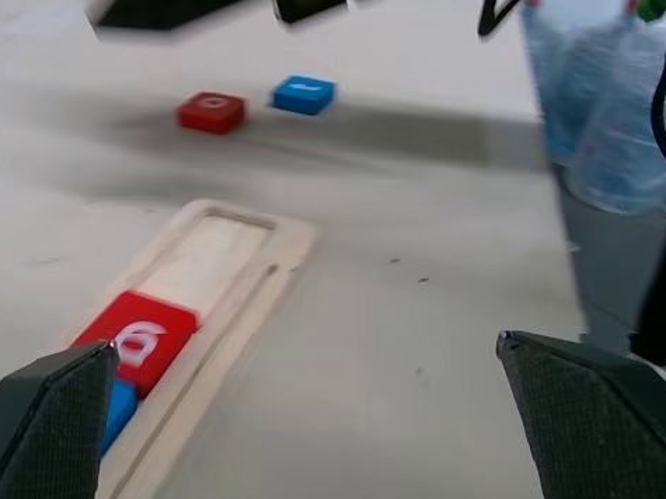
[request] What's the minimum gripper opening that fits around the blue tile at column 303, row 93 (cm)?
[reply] 3.6
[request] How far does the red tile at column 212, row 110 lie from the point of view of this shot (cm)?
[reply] 30.5
